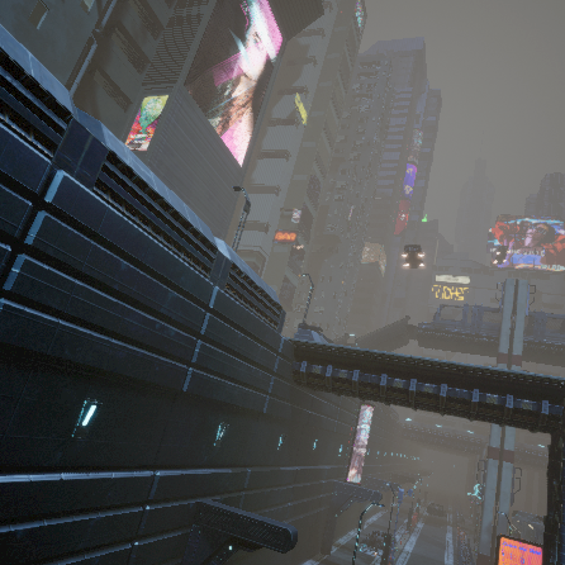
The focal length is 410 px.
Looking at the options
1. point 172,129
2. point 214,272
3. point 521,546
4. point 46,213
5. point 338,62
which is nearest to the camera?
point 46,213

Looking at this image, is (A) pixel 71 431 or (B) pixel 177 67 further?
(B) pixel 177 67

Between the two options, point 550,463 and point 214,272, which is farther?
point 550,463

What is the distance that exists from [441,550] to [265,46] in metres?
50.9

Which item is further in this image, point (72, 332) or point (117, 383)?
point (117, 383)

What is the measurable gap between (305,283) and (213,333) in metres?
63.4

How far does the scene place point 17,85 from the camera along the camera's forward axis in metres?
8.66

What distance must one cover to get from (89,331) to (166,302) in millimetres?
2462

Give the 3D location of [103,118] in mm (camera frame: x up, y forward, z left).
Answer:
(9756, 26978, 10601)

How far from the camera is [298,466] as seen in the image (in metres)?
22.7

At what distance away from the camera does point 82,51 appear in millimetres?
24402

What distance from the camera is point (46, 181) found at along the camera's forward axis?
899cm

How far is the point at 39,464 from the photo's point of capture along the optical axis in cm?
905

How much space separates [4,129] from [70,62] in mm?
18396

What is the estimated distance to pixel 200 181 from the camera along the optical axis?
30.7 metres

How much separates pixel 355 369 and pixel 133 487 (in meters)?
10.9

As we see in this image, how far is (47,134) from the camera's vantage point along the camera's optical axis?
30.1 feet

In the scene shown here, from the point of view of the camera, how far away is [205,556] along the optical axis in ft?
42.5

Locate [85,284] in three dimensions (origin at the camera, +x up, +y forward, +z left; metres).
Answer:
(-0.10, 9.66, 4.32)

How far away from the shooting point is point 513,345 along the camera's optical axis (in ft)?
121

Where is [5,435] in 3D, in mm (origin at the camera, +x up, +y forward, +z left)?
(-3039, 8419, 5362)

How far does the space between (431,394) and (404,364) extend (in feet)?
7.86

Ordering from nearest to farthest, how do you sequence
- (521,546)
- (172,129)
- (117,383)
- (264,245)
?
1. (117,383)
2. (172,129)
3. (521,546)
4. (264,245)
